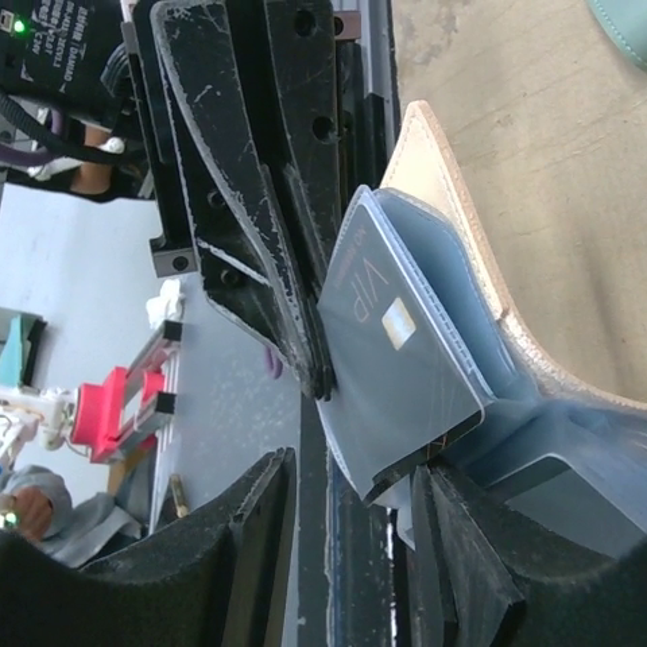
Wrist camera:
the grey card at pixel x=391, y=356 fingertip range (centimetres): 3.5
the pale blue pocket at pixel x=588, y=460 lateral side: right
